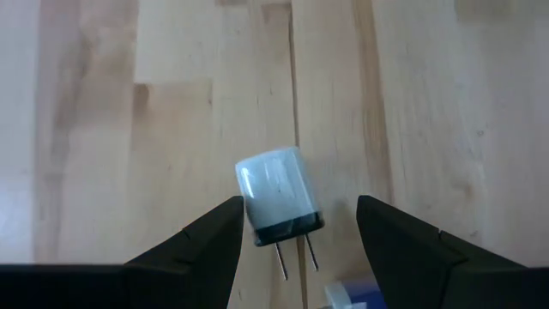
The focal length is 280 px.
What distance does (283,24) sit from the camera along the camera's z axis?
0.15 meters

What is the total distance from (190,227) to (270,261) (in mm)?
62

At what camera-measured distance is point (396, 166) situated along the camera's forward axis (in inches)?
5.23

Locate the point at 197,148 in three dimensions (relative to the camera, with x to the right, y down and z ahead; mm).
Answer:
(-40, -4, 139)

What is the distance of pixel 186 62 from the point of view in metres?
0.15

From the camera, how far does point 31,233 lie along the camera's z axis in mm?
135

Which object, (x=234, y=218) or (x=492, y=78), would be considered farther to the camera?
(x=492, y=78)

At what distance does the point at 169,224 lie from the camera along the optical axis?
0.13 m

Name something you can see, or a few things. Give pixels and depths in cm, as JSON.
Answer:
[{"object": "white plug", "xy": [276, 199], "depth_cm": 10.1}]

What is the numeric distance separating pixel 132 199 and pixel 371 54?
0.14 meters

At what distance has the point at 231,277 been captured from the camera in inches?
3.45

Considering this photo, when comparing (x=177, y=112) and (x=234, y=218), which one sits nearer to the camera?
(x=234, y=218)

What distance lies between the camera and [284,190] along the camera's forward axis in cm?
10.2

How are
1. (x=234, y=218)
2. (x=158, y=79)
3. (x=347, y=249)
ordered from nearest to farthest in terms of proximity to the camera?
(x=234, y=218) → (x=347, y=249) → (x=158, y=79)

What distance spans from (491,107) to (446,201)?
5.3 cm

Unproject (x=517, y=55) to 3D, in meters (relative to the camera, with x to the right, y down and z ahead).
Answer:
(0.123, -0.052, 0.140)

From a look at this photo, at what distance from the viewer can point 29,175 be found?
5.55 inches
